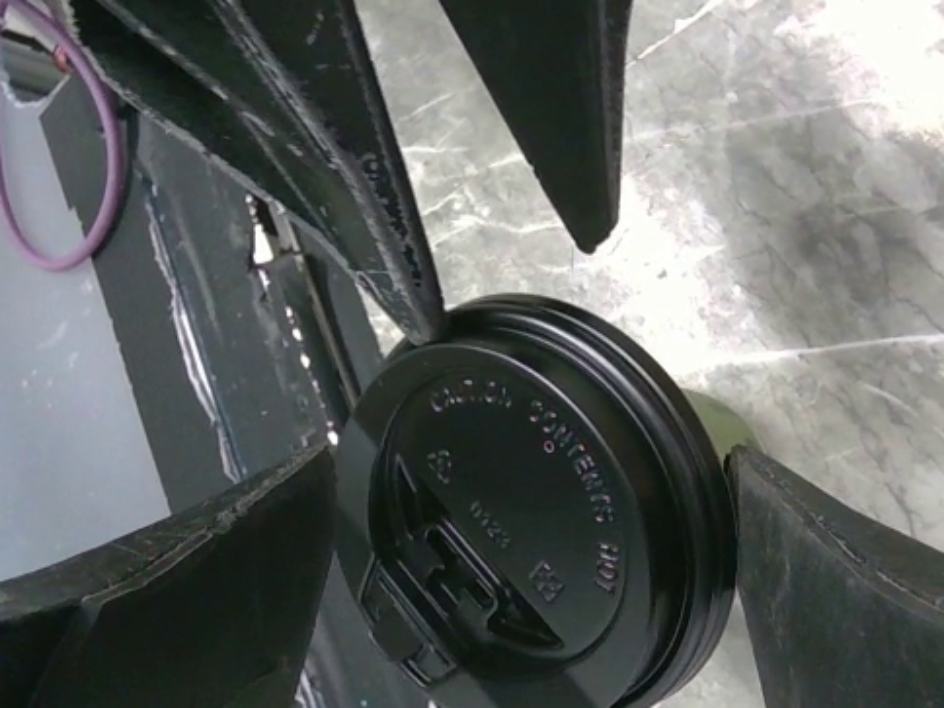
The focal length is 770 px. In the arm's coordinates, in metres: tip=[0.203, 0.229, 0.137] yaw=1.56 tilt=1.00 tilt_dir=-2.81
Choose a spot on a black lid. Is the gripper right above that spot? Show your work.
Black lid: at (539, 547)
Going straight down, the gripper lands at: (529, 463)
Error right in the picture ≈ 0.004 m
Error up in the picture ≈ -0.015 m
Picture right, in the arm's axes = (cos(yaw), sin(yaw)) = (cos(1.56), sin(1.56)) = (0.011, 1.000)
Picture up, in the arm's axes = (-sin(yaw), cos(yaw)) = (-1.000, 0.011)
Move = error right × picture right + error up × picture up = 0.004 × (0.011, 1.000) + (-0.015) × (-1.000, 0.011) = (0.015, 0.004) m
Target = tip + move = (0.203, 0.229) + (0.015, 0.004) = (0.218, 0.233) m
Length of the move = √(0.015² + 0.004²) = 0.016 m
Lined up (within 0.02 m)? 0.016 < 0.02, so yes
